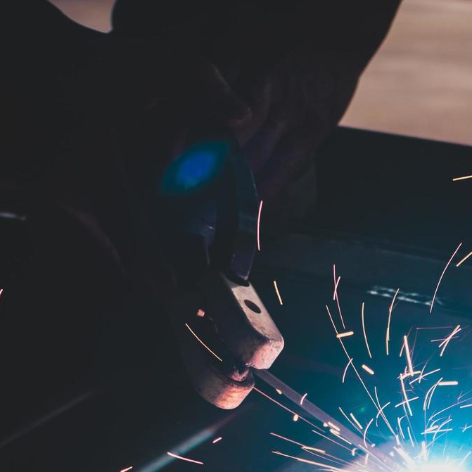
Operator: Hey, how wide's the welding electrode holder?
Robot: ~36 millimeters.
